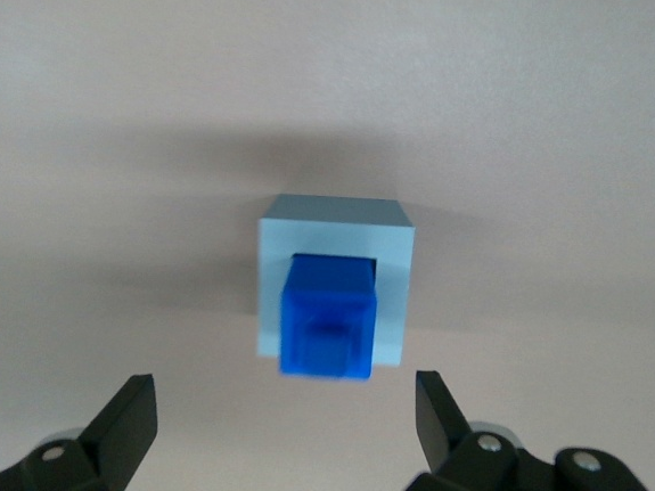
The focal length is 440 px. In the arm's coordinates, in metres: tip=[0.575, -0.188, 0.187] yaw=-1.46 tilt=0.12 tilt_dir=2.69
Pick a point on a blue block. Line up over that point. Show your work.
Blue block: at (328, 296)
Where the gripper would land: (305, 301)
Gap right in the image ≈ 0.011 m
Gap up in the image ≈ 0.002 m
Image right, in the arm's axes = (cos(yaw), sin(yaw)) = (cos(-1.46), sin(-1.46)) = (0.111, -0.994)
Image up, in the arm's axes = (-sin(yaw), cos(yaw)) = (0.994, 0.111)
Move = gap right × image right + gap up × image up = 0.011 × (0.111, -0.994) + 0.002 × (0.994, 0.111) = (0.003, -0.011) m
Goal = tip + move = (0.575, -0.188) + (0.003, -0.011) = (0.578, -0.199) m
Distance to move = √(0.003² + (-0.011)²) = 0.011 m
Lined up already (within 0.02 m)? 0.011 < 0.02, so yes
